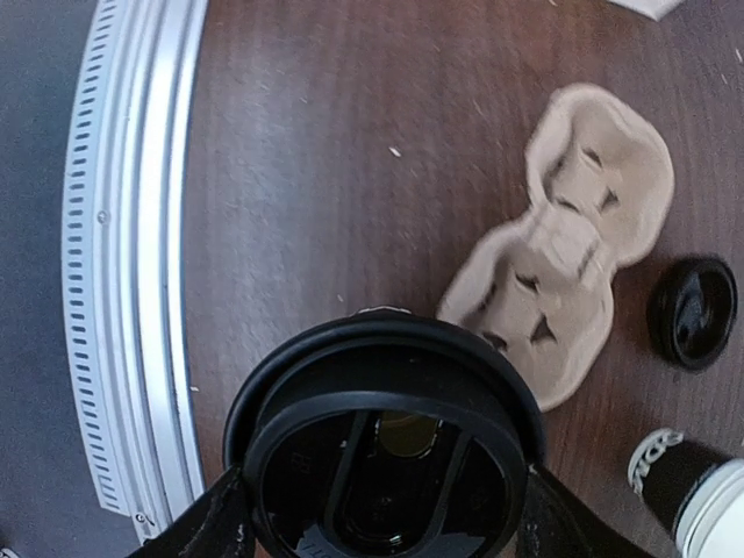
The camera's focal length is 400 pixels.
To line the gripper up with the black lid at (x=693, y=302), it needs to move two hundred forty-six millimetres right.
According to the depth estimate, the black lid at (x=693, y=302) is two hundred forty-one millimetres from the camera.
